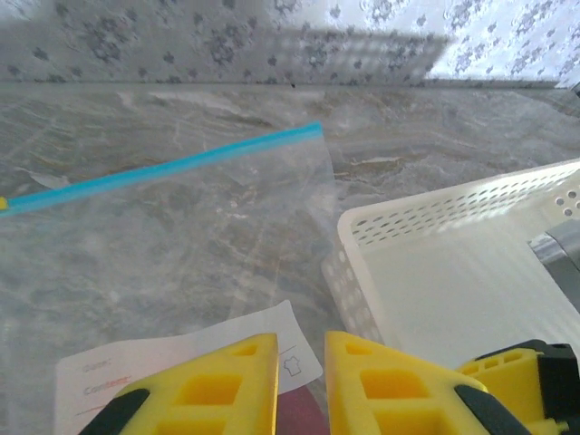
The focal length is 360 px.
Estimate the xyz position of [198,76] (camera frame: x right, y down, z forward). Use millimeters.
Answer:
(-109, -162, 405)

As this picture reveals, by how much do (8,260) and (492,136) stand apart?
54.7 cm

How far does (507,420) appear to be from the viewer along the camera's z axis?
0.179 feet

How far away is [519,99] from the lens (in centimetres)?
54.7

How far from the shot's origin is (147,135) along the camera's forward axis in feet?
1.11

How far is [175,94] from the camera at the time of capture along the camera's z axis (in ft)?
1.22

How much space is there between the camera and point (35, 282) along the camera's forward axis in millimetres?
253

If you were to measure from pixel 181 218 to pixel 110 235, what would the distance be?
0.06m

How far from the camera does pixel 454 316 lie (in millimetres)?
325

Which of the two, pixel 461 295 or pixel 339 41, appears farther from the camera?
pixel 339 41

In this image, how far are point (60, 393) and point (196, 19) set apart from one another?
0.34 m

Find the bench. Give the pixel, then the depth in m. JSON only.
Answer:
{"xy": [435, 127], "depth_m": 0.458}

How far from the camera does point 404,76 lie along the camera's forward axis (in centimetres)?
49.8

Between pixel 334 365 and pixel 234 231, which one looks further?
pixel 234 231

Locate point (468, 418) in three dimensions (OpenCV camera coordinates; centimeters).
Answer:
(2.7, 3.1, 5.5)

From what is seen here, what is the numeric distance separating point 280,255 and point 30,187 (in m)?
0.21

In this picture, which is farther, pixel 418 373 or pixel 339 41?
pixel 339 41

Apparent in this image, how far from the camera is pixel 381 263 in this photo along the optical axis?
0.33 meters
